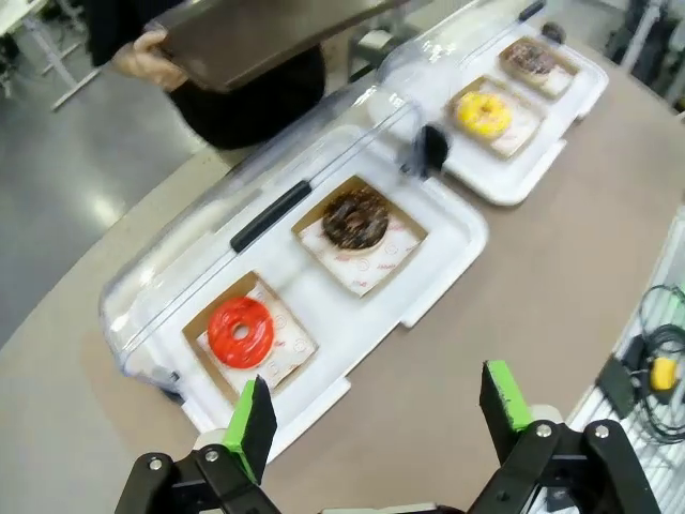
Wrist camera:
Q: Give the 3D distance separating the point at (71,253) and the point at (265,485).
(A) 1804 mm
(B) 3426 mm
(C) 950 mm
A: (A)
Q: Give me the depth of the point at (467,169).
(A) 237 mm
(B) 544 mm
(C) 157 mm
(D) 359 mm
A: (B)
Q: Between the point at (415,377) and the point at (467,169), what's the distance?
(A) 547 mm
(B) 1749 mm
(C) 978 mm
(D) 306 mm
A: (D)
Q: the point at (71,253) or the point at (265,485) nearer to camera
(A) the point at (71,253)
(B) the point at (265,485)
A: (B)
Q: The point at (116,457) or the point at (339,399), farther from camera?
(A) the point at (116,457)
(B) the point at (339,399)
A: (A)
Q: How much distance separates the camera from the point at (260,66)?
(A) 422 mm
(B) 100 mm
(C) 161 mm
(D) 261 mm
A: (A)
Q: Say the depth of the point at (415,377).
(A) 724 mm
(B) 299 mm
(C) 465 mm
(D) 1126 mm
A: (C)
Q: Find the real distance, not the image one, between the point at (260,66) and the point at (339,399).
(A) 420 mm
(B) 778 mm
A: (A)
